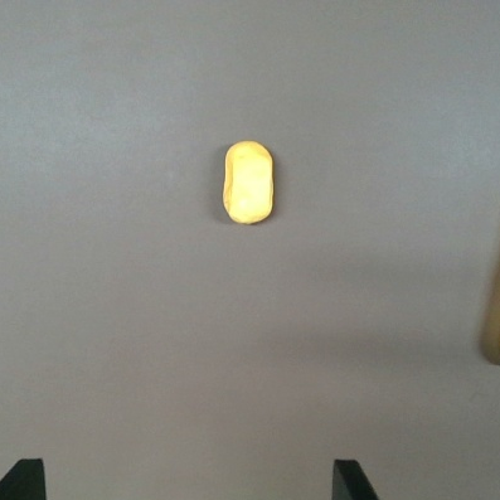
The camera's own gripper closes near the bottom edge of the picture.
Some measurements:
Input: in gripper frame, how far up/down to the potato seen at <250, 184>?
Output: 6.5 inches up
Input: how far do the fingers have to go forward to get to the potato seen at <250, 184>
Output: ~15.8 inches
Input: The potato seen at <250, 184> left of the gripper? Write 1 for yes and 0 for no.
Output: 0
